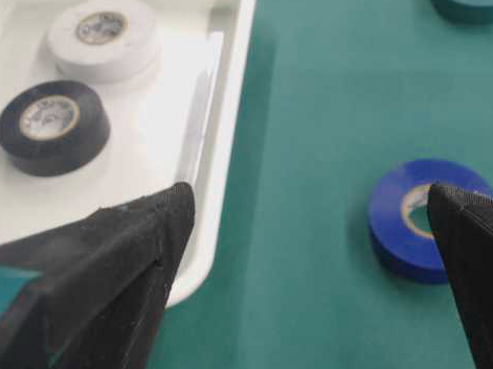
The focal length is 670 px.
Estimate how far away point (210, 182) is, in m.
0.371
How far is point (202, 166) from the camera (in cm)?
42.4
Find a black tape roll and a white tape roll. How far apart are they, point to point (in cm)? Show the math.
Black tape roll: pixel (54, 125), depth ≈ 43.0 cm
White tape roll: pixel (103, 41), depth ≈ 47.3 cm
Difference across the image ≈ 6.6 cm
Depth difference = 47.3 − 43.0 = 4.3 cm
Straight-line distance = √(difference across the image² + depth difference²) = √(6.6² + 4.3²) = 7.9 cm
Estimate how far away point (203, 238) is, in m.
0.351
